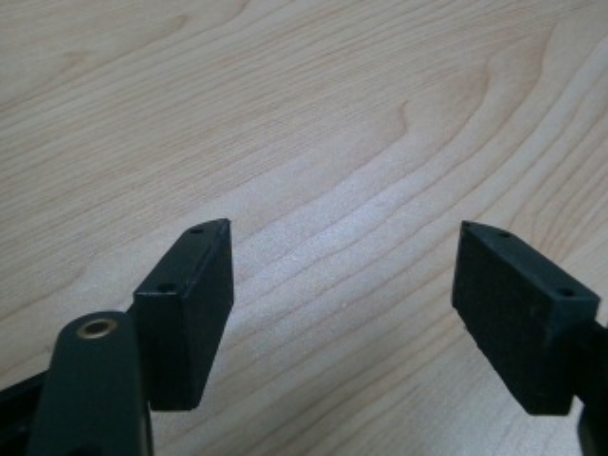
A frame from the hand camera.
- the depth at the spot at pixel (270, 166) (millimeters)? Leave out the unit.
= 150
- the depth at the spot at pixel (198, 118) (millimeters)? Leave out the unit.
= 159
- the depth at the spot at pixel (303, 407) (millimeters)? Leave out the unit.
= 112
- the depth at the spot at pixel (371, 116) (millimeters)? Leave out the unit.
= 166
